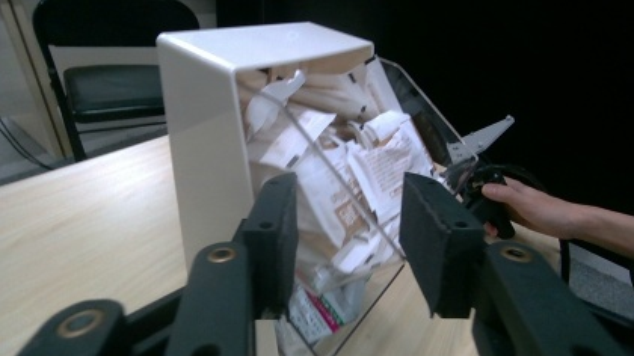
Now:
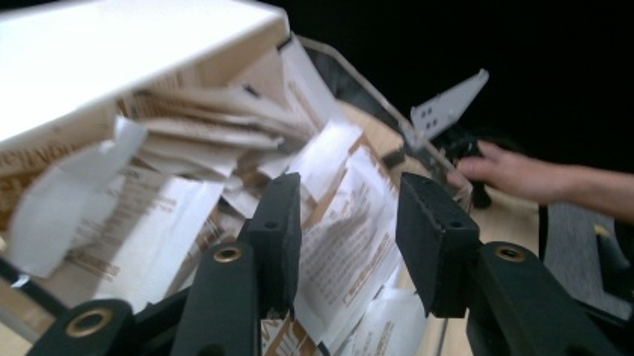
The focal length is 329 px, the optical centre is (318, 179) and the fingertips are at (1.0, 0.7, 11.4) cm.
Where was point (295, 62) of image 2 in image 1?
[374, 71]
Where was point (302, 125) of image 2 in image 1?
[372, 110]
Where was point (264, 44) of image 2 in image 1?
[357, 60]
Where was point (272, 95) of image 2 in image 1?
[361, 84]
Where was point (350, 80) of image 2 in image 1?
[410, 87]
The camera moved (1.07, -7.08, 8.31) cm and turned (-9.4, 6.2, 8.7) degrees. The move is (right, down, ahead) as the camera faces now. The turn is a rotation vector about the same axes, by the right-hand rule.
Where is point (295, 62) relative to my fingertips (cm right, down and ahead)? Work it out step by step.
In image 1: (374, 71)
Lens distortion: small
Without the rotation = (374, 71) rotated by (9.4, -6.2, -8.7) degrees = (318, 4)
Disparity in y = 4 - 62 = -58 px
Pixels from centre = 4 - 179 = -175 px
Depth = (focal length · move down - pixels from centre · move ahead) / disparity = (329 · (-7.08) - (-175) · 8.31) / (-58) = (-2329.32 - (-1454.25)) / (-58) = -875.07 / (-58) = 15.1 cm
Right of the camera = (x - centre x) · depth / focal length = (295 - 318) · 15.1 / 329 = -1.1 cm
Down from the camera = (y - centre y) · depth / focal length = (62 - 179) · 15.1 / 329 = -5.4 cm
From the fingertips = (right, down, depth) - fingertips = (-1.1, -5.4, 15.1) - (1.0, 0.7, 11.4) = (-2.1, -6.1, 3.7) cm
Between the fingers? no
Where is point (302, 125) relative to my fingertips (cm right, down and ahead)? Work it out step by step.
In image 1: (372, 110)
Lens distortion: small
Without the rotation = (372, 110) rotated by (9.4, -6.2, -8.7) degrees = (322, 47)
Disparity in y = 47 - 125 = -78 px
Pixels from centre = 47 - 179 = -132 px
Depth = (focal length · move down - pixels from centre · move ahead) / disparity = (329 · (-7.08) - (-132) · 8.31) / (-78) = (-2329.32 - (-1096.92)) / (-78) = -1232.4 / (-78) = 15.8 cm
Right of the camera = (x - centre x) · depth / focal length = (302 - 318) · 15.8 / 329 = -0.8 cm
Down from the camera = (y - centre y) · depth / focal length = (125 - 179) · 15.8 / 329 = -2.6 cm
From the fingertips = (right, down, depth) - fingertips = (-0.8, -2.6, 15.8) - (1.0, 0.7, 11.4) = (-1.8, -3.3, 4.4) cm
Between the fingers? no
